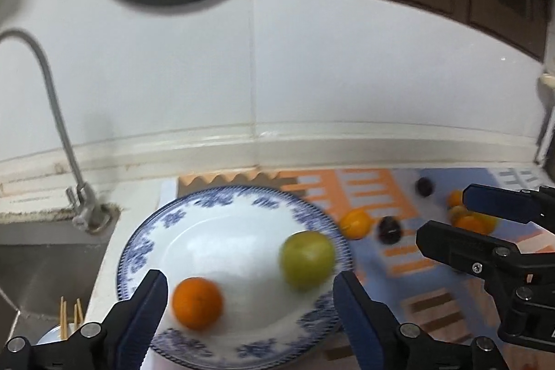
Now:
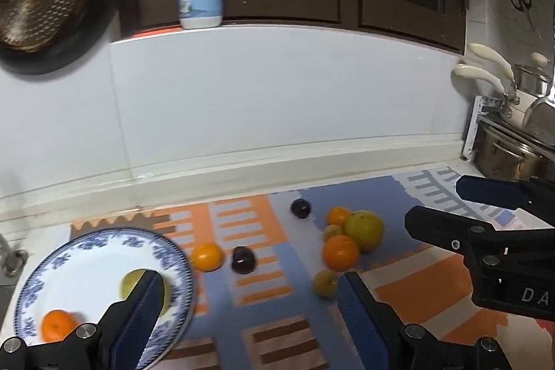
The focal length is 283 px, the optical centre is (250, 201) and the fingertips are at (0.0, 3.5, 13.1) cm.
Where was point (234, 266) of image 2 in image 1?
[381, 235]
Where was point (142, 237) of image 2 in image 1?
[277, 197]
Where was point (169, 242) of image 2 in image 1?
[310, 206]
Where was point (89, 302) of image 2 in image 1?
[220, 270]
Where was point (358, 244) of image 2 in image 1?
[481, 227]
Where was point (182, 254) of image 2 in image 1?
[330, 219]
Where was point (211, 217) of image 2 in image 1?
[341, 185]
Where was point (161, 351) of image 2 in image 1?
[333, 323]
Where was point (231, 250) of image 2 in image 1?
[377, 220]
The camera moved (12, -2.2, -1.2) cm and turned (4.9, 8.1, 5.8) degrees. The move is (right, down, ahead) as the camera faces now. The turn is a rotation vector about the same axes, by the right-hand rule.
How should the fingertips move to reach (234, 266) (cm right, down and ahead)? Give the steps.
Match in image 1: (381, 235)
Lens distortion: too large to triangulate
Depth by eye ≈ 28.8 cm
Right of the camera = (x - centre x) × depth / focal length = (234 - 250) × 28.8 / 283 = -1.6 cm
Down from the camera = (y - centre y) × depth / focal length = (266 - 201) × 28.8 / 283 = 6.6 cm
From the fingertips = (right, down, depth) - fingertips = (-1.6, 6.6, 28.8) - (0.0, 3.5, 13.1) = (-1.6, 3.1, 15.7) cm
Between the fingers? no
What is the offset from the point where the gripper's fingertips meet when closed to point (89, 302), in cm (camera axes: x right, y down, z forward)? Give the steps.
Match in image 1: (220, 270)
Lens distortion: too large to triangulate
Depth by eye ≈ 25.4 cm
Right of the camera ≈ -17.2 cm
Down from the camera ≈ 10.9 cm
From the fingertips = (right, down, depth) - fingertips = (-17.2, 10.9, 25.4) - (0.0, 3.5, 13.1) = (-17.2, 7.4, 12.3) cm
Between the fingers? no
